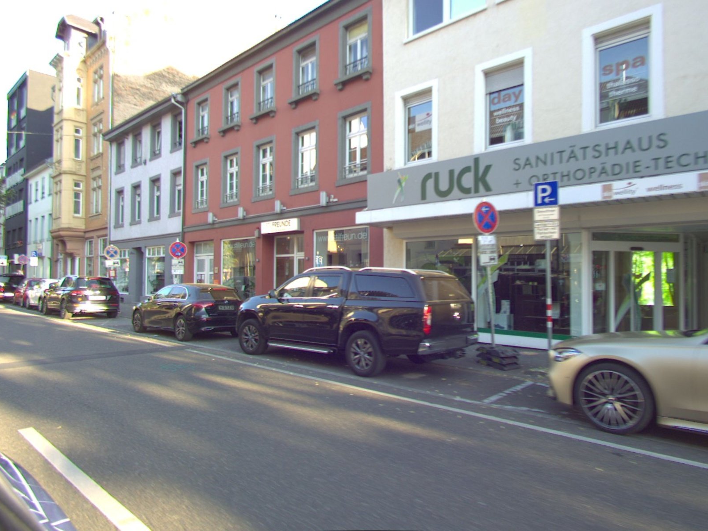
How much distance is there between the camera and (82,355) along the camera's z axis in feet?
29.3

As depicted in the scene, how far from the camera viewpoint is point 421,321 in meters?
6.36

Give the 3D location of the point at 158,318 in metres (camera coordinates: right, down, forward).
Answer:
(-5.17, 1.38, 11.99)

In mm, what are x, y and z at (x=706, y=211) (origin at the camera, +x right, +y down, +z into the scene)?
(5819, -862, 7027)

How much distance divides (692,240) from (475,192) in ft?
23.0

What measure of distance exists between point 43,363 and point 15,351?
6.73ft

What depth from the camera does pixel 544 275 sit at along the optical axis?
1928 cm

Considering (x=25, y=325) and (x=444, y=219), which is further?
(x=25, y=325)

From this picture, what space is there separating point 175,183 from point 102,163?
9.79 metres

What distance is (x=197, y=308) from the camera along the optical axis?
36.3 ft

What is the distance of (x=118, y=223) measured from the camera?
2653 centimetres

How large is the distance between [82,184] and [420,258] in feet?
90.3

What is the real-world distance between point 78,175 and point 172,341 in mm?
24214

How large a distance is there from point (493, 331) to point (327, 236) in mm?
6271

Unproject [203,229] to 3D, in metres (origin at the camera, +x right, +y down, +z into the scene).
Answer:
(-6.48, -1.49, 19.38)

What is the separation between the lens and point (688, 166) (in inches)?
259

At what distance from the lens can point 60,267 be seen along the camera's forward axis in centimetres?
3489

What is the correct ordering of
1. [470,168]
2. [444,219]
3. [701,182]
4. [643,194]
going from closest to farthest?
[701,182], [643,194], [470,168], [444,219]

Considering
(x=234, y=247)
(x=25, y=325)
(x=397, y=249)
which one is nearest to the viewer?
(x=397, y=249)

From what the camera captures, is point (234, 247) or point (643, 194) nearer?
point (643, 194)

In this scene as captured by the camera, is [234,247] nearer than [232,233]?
No

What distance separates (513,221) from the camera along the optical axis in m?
9.25

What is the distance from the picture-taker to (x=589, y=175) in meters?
7.57
